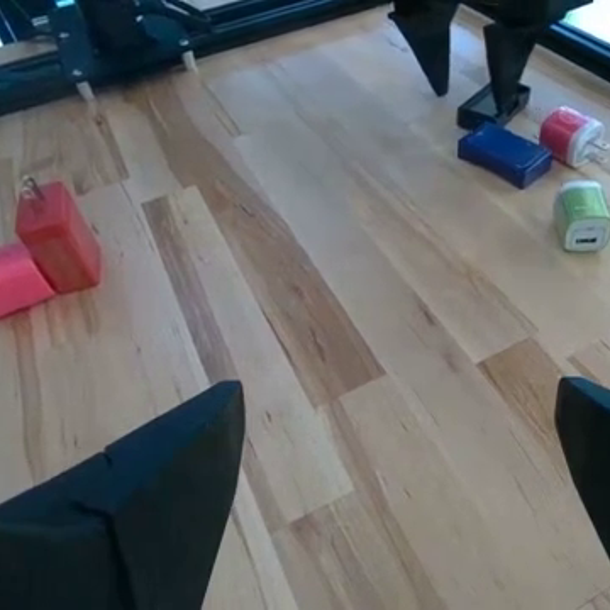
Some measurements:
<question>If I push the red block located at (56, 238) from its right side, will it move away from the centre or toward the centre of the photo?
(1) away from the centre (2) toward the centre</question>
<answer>1</answer>
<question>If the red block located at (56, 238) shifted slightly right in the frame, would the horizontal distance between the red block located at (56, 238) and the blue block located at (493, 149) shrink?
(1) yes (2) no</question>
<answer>1</answer>
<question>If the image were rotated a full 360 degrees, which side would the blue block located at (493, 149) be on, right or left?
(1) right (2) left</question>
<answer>1</answer>
